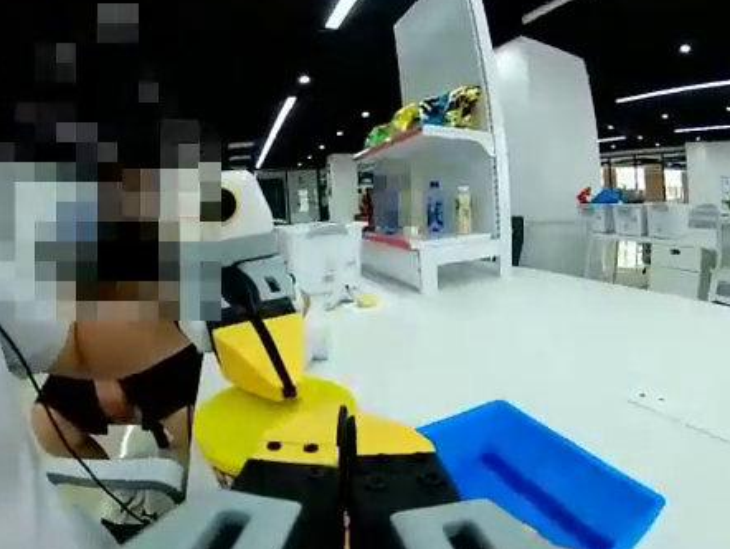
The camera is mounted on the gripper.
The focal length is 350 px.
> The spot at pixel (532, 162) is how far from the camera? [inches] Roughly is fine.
Estimated at 100 in.
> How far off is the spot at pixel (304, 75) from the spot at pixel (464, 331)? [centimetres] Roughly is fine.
They're about 397 cm apart.
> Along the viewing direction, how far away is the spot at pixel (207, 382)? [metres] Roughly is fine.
It's 0.58 m away.
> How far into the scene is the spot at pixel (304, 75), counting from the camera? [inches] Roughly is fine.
145 in or so.
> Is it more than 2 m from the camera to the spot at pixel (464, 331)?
no
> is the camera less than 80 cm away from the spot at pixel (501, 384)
yes
